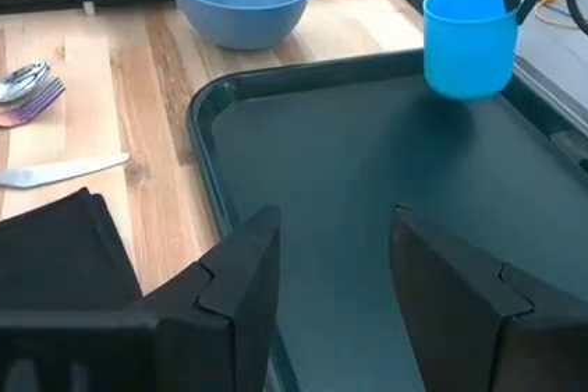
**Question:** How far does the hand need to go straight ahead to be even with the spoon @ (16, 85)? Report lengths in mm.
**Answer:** The spoon @ (16, 85) is 307 millimeters ahead.

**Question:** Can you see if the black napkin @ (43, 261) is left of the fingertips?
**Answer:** yes

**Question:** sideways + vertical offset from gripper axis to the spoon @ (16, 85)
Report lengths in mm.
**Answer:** It's 264 millimeters to the left and 39 millimeters down.

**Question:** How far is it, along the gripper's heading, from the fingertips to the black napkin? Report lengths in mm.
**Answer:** 154 millimeters from the fingertips.

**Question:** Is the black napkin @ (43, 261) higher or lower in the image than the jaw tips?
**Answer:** The black napkin @ (43, 261) is lower in the image.

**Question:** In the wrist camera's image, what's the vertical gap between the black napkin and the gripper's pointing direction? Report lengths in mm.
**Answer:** Should be 122 millimeters down.

